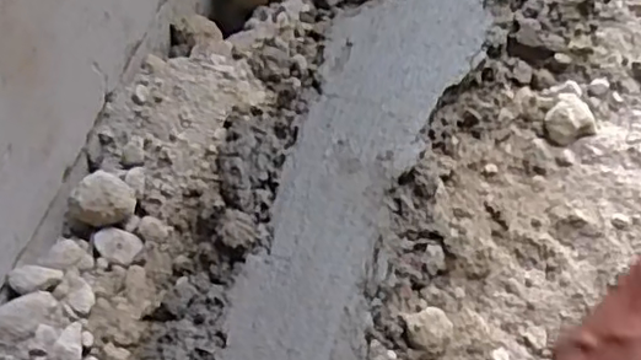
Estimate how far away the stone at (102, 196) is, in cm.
54.8
